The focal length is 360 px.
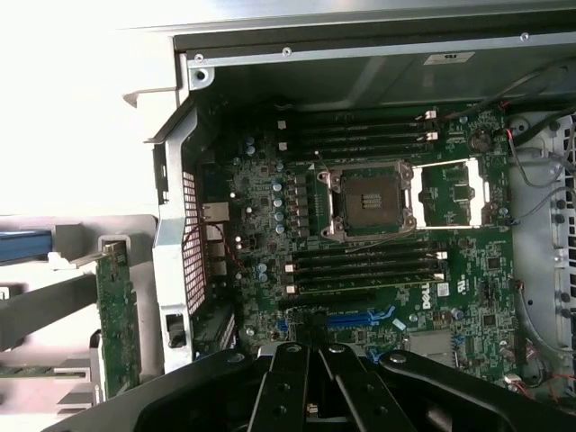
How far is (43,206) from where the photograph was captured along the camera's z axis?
367 mm

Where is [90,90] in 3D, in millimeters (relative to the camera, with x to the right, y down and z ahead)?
(-204, -135, 363)

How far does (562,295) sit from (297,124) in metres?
0.327

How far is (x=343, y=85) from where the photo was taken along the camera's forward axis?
280 mm

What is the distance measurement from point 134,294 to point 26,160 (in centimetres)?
18.4

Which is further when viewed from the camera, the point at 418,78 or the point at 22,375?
the point at 22,375

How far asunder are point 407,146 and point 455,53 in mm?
121

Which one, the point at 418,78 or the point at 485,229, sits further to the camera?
the point at 485,229

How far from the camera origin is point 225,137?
34.6cm

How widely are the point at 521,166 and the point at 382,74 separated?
0.202 metres

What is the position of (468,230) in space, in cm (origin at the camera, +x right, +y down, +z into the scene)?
(18.2, 1.1, 35.3)

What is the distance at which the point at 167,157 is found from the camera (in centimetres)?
21.4

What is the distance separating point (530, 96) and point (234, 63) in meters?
0.279

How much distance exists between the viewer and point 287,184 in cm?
34.9

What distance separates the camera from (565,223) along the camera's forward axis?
1.179 ft

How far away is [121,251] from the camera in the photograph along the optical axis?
32.0 cm

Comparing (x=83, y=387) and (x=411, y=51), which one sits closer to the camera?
(x=411, y=51)

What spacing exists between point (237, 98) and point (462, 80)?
185 mm

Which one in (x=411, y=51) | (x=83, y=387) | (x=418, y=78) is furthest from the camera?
(x=83, y=387)

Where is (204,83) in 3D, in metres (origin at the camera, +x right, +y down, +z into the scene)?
(-0.047, -0.078, 0.201)

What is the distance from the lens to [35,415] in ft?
1.214

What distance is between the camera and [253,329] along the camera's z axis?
0.352m

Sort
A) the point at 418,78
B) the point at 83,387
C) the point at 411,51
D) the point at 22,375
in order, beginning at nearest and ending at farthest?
the point at 411,51
the point at 418,78
the point at 22,375
the point at 83,387
